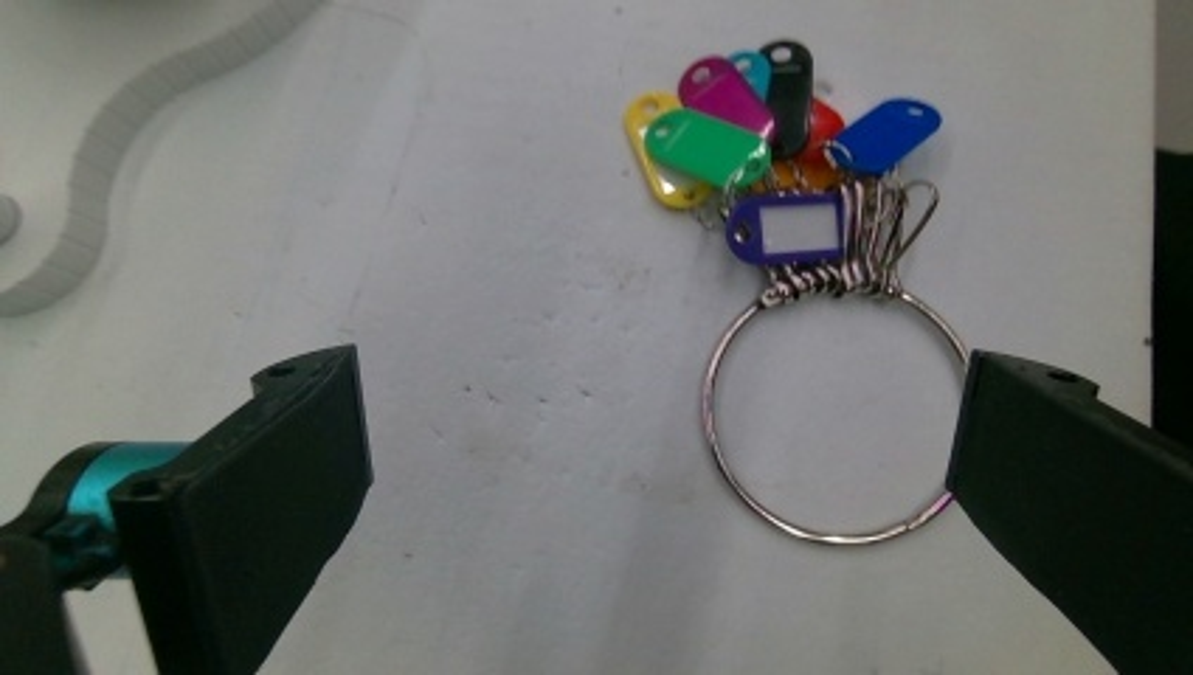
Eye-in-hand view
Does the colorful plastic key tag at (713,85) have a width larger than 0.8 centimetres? yes
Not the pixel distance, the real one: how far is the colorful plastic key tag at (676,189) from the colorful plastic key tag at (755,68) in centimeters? 5.2 centimetres
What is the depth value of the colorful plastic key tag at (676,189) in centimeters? 21.1 centimetres
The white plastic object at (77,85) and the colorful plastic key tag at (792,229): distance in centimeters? 25.6 centimetres
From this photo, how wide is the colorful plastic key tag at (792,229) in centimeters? 2.1 centimetres
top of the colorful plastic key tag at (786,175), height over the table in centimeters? 1.5 centimetres
